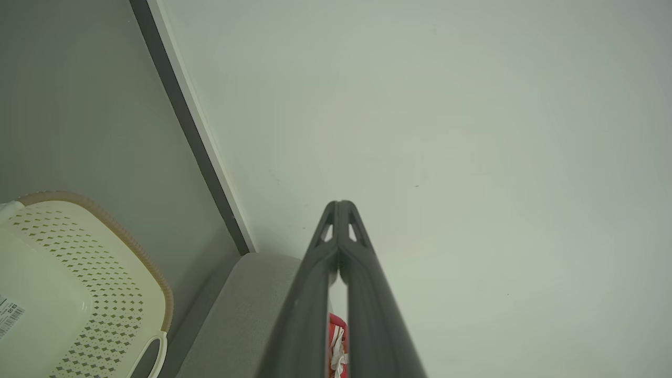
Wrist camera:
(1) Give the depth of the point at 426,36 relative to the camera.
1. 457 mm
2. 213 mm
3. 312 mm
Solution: 1
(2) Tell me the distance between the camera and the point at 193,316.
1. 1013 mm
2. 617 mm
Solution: 2
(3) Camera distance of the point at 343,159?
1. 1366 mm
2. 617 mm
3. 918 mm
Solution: 2
